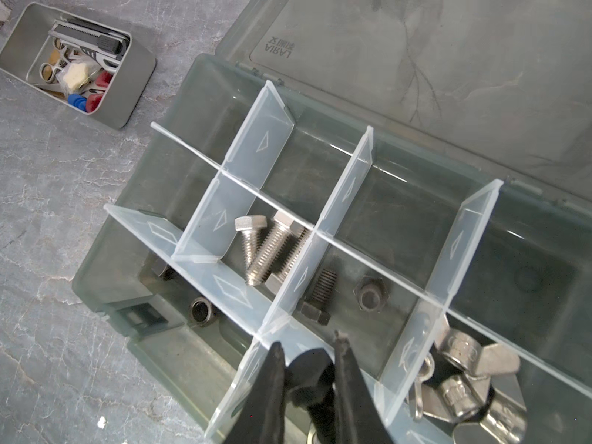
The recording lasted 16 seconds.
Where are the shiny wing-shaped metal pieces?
The shiny wing-shaped metal pieces are in a compartment of the translucent plastic box.
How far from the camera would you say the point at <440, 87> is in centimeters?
18.3 cm
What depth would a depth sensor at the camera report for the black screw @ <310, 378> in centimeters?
8.6 cm
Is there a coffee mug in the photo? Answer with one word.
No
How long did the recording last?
The recording lasted 16 seconds.
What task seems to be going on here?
The gripper seems to be sorting small metal hardware into or out of a divided box.
